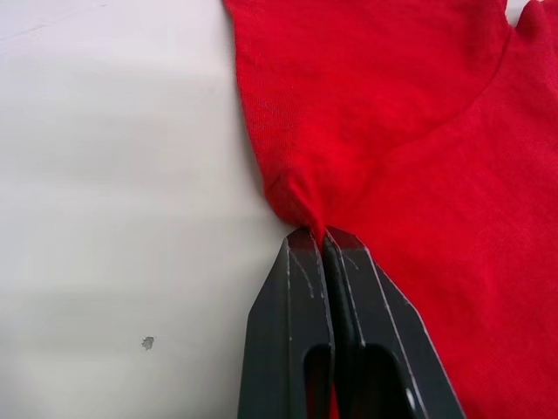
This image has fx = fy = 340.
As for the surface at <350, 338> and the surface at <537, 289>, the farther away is the surface at <537, 289>.
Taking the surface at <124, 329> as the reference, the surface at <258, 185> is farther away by 2 centimetres.
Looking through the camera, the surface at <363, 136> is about 11 centimetres away.
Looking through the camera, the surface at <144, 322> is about 9 centimetres away.
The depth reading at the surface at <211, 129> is 11 centimetres.
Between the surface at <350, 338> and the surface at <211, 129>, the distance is 8 centimetres.
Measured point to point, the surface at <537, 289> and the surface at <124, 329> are 12 centimetres apart.
